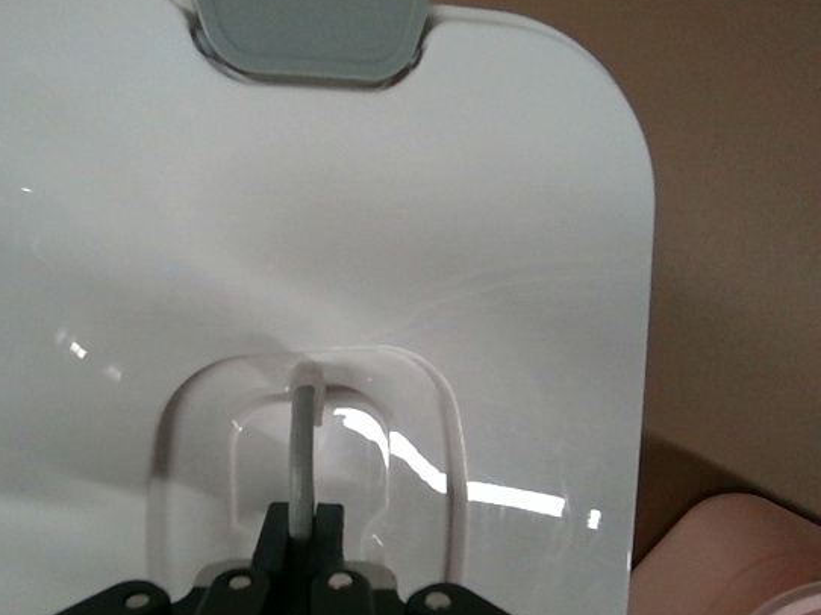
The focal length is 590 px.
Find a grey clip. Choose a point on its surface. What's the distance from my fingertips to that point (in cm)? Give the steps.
Where the fingertips would meet: at (304, 557), depth ≈ 16.4 cm
Grey clip: at (280, 24), depth ≈ 14.7 cm
Forward = object depth − fingertip depth = 14.7 − 16.4 = -1.7 cm
Right of the fingertips ≈ -0.5 cm
Down from the fingertips ≈ -14.0 cm
Distance = √(forward² + right² + down²) = √((-1.7)² + (-0.5)² + (-14.0)²) = 14.1 cm
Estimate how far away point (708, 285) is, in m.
0.440
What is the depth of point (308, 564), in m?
0.135
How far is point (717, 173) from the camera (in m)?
0.413
